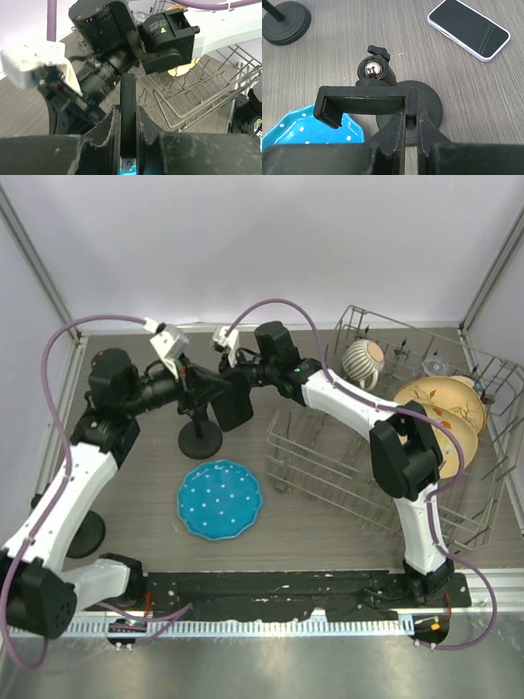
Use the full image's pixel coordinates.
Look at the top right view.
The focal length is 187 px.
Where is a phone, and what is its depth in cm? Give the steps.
Pixel: (469, 29)
Edge pixels: (438, 5), (500, 50)
Size in the image = √((500 - 438)² + (50 - 5)²) = 77 px
True size ≈ 15.1 cm
Depth = focal length · true size / size in the image = 187 · 15.1 / 77 = 36.7 cm
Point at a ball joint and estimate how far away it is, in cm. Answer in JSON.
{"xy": [373, 69], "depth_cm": 16.4}
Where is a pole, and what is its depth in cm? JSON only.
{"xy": [283, 22], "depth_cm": 40.5}
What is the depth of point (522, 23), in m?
0.35
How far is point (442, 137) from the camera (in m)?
0.09
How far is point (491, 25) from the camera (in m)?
0.34
